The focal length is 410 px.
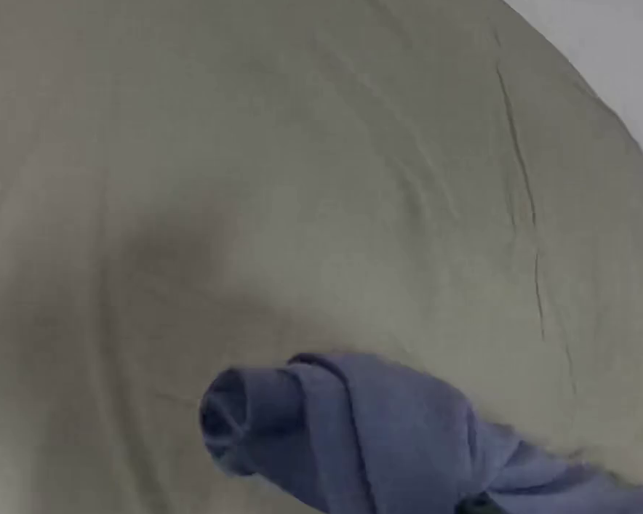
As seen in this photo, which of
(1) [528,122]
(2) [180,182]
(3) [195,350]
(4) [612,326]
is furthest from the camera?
(1) [528,122]

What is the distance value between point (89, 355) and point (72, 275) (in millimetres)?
39

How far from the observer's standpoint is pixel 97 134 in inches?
8.42

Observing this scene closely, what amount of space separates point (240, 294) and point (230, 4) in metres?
0.25

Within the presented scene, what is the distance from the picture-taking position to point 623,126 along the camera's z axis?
0.91m

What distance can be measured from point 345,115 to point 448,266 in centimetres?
13.8

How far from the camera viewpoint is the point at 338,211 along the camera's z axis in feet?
0.87

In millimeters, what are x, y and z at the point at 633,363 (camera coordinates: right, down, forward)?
(350, 118, 363)

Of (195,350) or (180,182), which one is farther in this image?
(180,182)

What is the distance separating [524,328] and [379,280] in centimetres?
13.7

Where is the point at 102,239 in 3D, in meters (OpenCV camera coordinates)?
(-0.111, -0.011, 0.194)

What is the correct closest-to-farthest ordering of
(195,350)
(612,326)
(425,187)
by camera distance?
1. (195,350)
2. (425,187)
3. (612,326)

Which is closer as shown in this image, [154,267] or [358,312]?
[154,267]

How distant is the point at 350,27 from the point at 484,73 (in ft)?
0.71

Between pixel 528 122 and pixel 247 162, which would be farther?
pixel 528 122

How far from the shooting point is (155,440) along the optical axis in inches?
6.48

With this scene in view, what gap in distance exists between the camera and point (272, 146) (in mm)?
264

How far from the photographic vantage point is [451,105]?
15.39 inches

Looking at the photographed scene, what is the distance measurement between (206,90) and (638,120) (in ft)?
3.98

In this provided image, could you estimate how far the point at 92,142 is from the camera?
211mm

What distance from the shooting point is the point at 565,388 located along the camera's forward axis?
0.29 m

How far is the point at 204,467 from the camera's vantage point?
0.548 ft

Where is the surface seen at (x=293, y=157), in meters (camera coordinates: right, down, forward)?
(-0.020, -0.064, 0.268)
